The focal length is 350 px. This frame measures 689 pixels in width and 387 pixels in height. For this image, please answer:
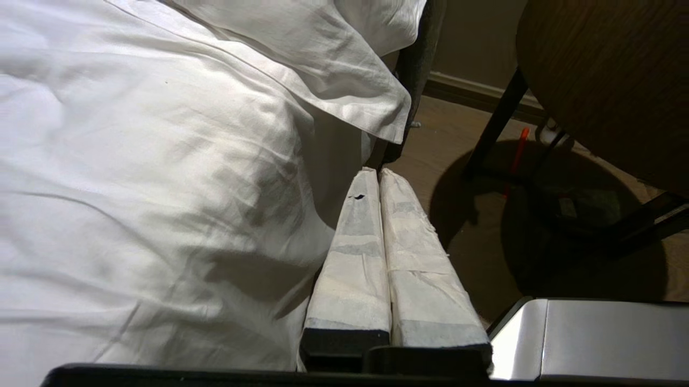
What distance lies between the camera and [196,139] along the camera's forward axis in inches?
8.48

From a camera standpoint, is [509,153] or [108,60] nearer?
[108,60]

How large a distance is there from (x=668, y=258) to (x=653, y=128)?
633 mm

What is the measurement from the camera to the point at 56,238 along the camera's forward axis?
17.2 cm

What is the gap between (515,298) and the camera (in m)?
0.697

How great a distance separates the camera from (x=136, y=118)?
0.690ft

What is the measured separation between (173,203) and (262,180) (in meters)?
0.059

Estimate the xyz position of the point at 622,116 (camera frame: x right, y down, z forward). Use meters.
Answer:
(0.249, -0.072, 0.312)

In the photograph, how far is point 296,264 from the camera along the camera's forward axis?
1.015ft

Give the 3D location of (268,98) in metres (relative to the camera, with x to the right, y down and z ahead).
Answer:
(-0.053, -0.068, 0.243)

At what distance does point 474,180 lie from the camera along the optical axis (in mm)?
814

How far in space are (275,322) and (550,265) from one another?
23.68 inches

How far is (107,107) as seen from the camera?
8.35 inches

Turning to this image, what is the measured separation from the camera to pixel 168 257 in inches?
7.36

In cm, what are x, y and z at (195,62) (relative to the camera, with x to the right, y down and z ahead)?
(-10.2, -9.1, 23.7)

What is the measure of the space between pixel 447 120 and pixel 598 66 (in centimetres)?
58.7

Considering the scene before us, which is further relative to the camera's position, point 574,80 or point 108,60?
point 574,80

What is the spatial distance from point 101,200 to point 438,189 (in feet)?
2.353

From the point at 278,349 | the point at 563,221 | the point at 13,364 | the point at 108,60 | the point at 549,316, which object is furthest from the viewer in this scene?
the point at 563,221

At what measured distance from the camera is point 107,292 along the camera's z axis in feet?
0.559

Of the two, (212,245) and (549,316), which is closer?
(212,245)

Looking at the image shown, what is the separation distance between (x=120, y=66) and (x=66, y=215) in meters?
0.106

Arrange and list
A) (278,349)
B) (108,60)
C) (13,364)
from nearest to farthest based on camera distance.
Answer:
(13,364) → (108,60) → (278,349)
